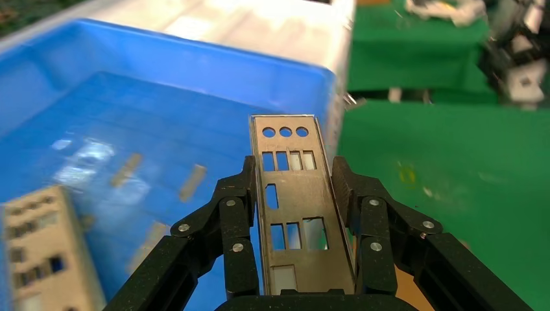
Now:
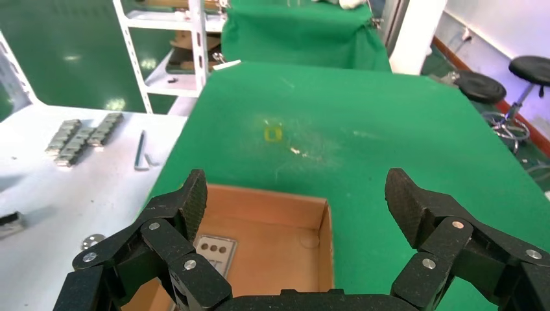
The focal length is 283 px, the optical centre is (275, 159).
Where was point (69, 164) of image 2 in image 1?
hidden
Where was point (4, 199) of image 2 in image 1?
hidden
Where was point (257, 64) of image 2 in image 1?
[381, 103]
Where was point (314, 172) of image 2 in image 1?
[447, 214]
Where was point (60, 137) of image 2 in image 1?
hidden
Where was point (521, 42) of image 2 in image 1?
out of view
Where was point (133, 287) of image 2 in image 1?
on the gripper
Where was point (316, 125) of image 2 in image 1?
[444, 168]
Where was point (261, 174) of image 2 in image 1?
hidden
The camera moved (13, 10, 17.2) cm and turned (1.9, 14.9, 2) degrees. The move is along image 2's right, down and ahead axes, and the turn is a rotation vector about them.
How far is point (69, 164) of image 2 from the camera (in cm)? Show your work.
Match in image 1: hidden, so can't triangulate
Depth by eye ≈ 53.6 cm
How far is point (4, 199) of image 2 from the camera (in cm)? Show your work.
Match in image 1: hidden, so can't triangulate
Depth by eye ≈ 48.3 cm
